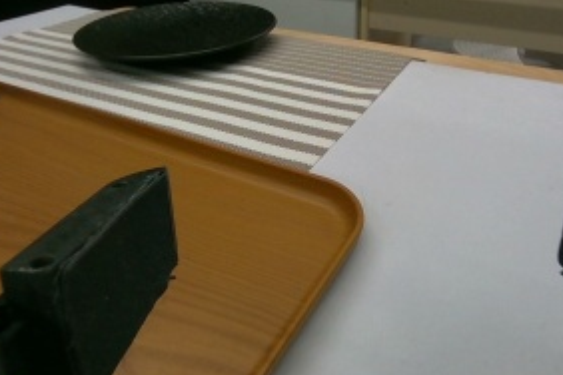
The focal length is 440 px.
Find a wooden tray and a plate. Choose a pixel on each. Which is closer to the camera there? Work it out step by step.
Wooden tray: pixel (0, 174), depth ≈ 26.1 cm
Plate: pixel (168, 30), depth ≈ 49.2 cm
Depths: 26.1 < 49.2
Closer to the camera: wooden tray
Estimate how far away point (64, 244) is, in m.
0.062
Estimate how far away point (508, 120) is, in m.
0.323
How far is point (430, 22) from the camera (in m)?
1.442
